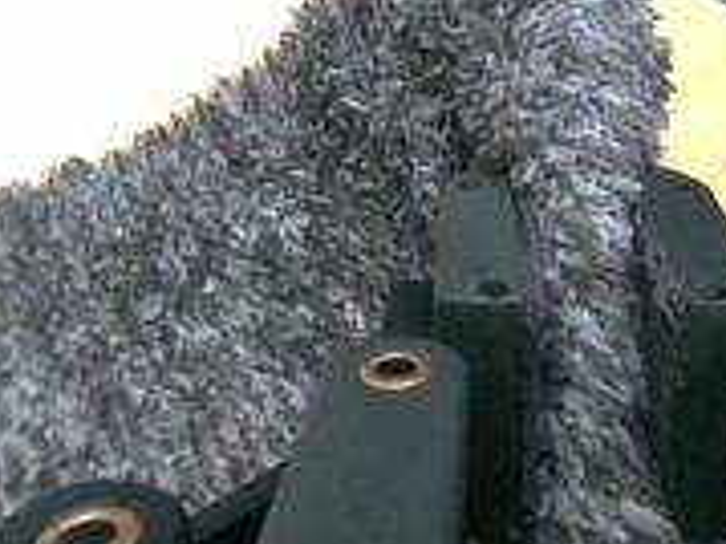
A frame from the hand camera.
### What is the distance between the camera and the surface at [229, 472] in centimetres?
17.1

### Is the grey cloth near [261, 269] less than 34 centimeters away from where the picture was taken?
yes

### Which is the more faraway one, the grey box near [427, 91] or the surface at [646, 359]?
no grey box visible

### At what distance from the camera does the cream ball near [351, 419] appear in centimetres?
cream ball not found

